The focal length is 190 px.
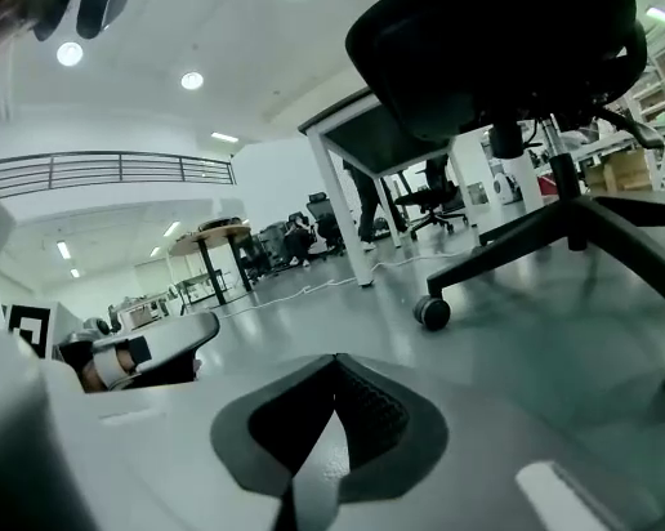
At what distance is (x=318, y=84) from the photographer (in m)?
5.119

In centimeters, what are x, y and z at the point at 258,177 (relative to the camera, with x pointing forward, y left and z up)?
(442.7, 183.8, 217.2)

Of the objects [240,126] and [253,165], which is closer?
[253,165]

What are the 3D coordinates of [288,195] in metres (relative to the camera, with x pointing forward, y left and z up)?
(4.174, 0.998, 1.568)

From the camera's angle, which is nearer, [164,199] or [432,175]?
[432,175]

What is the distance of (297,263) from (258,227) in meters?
2.101

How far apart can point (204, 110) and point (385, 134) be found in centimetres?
677.3

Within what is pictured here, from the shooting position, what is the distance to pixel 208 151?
559.7cm

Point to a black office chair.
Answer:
[507, 41]

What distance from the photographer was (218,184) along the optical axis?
4387mm

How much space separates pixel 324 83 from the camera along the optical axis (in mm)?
5102

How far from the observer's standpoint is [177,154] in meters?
3.800

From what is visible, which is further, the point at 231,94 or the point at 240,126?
the point at 240,126

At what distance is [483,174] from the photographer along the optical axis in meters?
4.195

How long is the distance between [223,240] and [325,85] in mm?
6674

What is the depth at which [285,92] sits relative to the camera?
16.710 ft

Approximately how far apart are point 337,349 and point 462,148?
614.6cm

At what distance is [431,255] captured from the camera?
0.916 meters
